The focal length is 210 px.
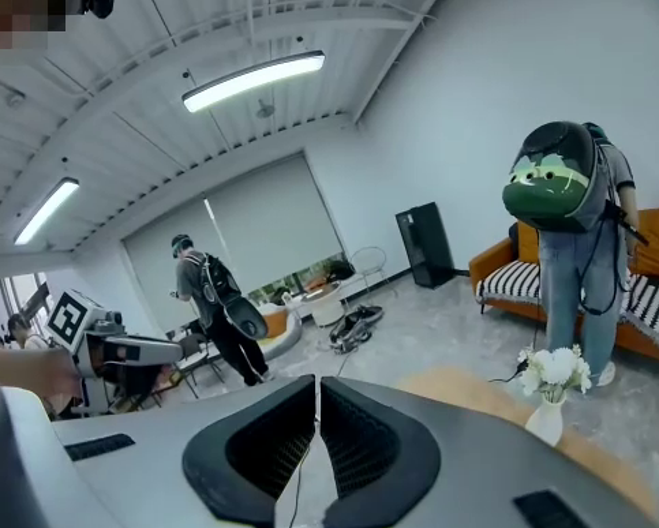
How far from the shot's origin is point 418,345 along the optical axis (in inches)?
61.80

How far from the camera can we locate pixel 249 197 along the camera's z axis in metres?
2.976

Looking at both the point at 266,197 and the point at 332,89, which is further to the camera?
the point at 266,197

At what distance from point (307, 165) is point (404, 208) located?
162.3cm

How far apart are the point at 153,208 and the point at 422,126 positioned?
3.805 m

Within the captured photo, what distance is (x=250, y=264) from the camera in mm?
3061

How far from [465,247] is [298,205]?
2.378 m

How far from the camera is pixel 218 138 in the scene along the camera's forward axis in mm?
2254

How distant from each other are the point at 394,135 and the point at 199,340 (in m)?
3.711

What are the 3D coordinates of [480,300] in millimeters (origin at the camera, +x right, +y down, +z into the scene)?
(1190, 274, 1411)

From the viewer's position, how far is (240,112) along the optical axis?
1987 millimetres

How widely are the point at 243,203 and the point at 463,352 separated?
323.6 cm

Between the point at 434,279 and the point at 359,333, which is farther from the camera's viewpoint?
the point at 434,279

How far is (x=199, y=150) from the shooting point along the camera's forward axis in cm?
227.4

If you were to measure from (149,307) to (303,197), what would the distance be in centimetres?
320.3

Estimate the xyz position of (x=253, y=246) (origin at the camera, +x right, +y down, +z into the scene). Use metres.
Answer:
(-1.169, -0.280, 3.046)

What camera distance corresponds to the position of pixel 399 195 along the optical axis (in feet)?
9.659

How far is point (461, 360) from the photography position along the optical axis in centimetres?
120.1

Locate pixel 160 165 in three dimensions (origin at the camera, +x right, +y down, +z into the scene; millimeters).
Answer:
(-2143, -1298, 2063)

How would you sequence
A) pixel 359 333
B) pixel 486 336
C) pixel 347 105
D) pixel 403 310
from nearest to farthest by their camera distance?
pixel 486 336
pixel 359 333
pixel 403 310
pixel 347 105

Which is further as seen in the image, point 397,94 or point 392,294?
point 392,294

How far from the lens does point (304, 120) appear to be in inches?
108.85

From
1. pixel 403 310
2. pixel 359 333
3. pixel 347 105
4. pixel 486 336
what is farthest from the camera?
pixel 347 105
